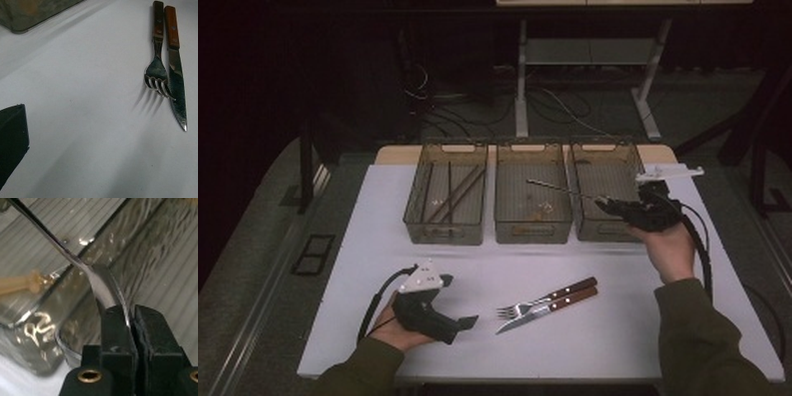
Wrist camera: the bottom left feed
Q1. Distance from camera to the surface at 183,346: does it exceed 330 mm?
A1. No

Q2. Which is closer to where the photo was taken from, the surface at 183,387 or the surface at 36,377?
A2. surface at 183,387

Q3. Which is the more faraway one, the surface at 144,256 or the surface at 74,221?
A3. surface at 74,221

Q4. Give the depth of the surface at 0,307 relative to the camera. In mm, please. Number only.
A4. 257

